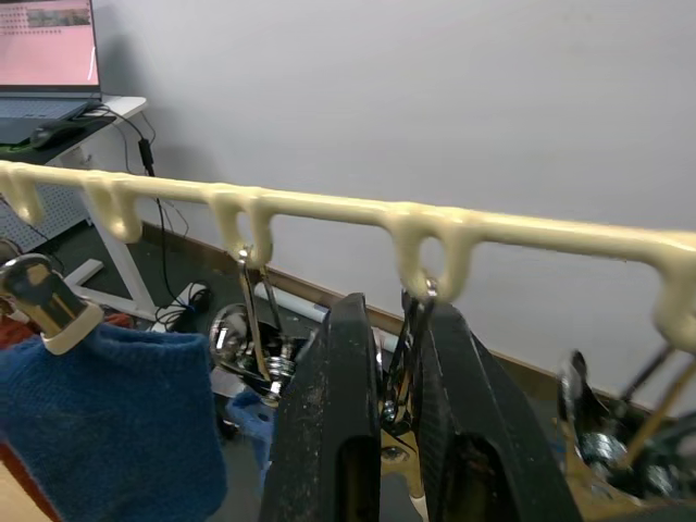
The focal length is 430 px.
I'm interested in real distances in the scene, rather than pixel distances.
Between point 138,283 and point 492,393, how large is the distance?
1237 mm

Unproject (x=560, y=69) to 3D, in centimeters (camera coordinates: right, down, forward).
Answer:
(33.6, -29.9, 67.3)

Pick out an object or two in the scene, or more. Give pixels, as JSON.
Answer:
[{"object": "clip", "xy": [405, 360]}]

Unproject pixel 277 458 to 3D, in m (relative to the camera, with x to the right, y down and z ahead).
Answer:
(-0.010, 0.029, 0.061)

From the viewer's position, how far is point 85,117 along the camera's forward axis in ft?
3.148

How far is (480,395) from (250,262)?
0.056 metres

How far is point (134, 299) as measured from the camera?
1.178 m

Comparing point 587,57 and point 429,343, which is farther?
point 587,57

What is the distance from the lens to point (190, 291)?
4.028ft

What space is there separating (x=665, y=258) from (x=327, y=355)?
0.186 ft

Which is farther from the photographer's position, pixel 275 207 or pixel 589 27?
pixel 589 27

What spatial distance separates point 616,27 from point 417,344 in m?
0.739

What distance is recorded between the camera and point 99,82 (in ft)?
3.324

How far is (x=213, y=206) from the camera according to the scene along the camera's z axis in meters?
0.092

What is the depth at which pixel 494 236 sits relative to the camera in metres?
0.072

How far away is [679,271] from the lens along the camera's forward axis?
67mm

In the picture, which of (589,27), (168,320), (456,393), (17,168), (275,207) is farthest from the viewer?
(168,320)

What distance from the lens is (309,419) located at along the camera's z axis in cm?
6.5
